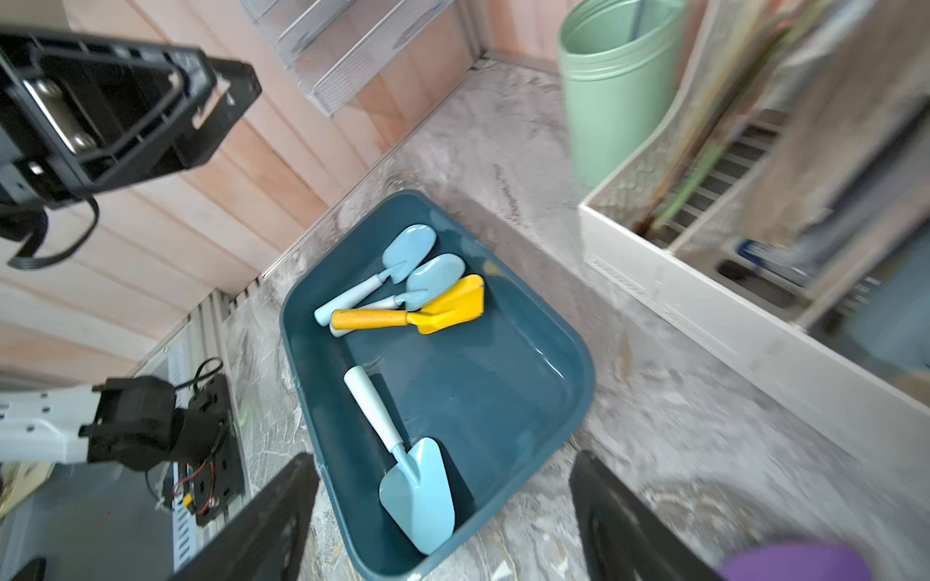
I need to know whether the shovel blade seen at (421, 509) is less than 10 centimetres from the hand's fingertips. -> No
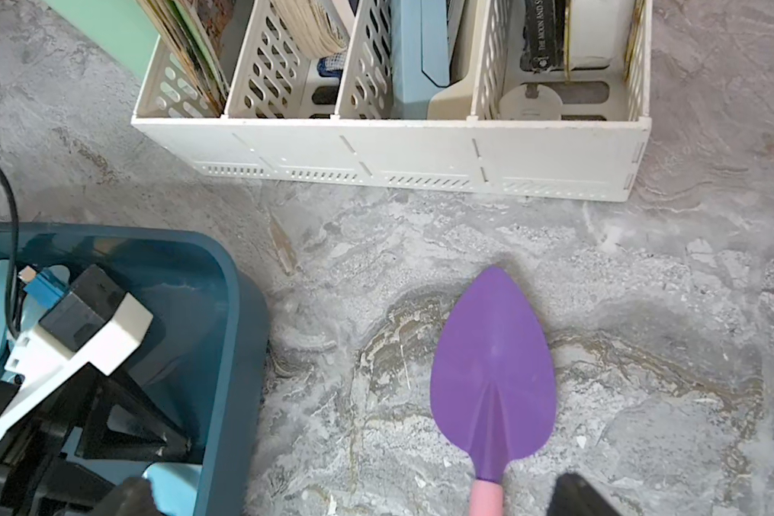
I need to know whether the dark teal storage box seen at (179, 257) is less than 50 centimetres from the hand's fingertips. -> Yes
